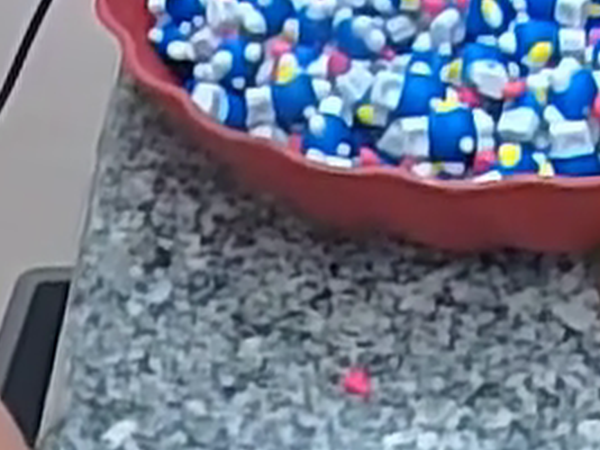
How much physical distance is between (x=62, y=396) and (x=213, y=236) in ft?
0.21

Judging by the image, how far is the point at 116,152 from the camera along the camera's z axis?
43.0cm

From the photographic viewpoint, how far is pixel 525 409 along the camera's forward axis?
0.34 metres

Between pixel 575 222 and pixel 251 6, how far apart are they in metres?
0.11

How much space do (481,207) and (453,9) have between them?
69mm

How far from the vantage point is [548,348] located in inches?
13.89

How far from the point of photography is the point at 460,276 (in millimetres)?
374

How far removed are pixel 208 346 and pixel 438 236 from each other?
6.5 centimetres

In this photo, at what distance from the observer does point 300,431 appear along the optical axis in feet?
1.13

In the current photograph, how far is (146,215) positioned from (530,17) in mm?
122

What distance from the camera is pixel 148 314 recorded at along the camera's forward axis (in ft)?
1.25

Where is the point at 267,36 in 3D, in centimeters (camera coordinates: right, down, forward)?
(-0.9, -5.1, 39.1)

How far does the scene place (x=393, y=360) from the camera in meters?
0.36

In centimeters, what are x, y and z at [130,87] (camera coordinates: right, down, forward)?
(-5.1, -4.2, 43.9)

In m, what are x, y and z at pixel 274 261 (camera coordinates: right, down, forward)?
(-0.006, 0.010, 0.388)

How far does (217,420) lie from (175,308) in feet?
0.14

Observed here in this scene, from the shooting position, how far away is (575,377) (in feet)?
1.13

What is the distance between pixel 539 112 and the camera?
34.3 centimetres
